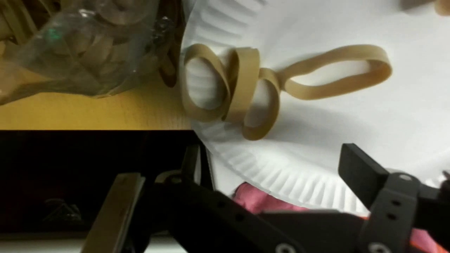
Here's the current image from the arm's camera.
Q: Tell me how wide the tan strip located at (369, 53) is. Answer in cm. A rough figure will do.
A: 3 cm.
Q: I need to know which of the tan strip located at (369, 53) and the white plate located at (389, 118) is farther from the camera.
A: The white plate.
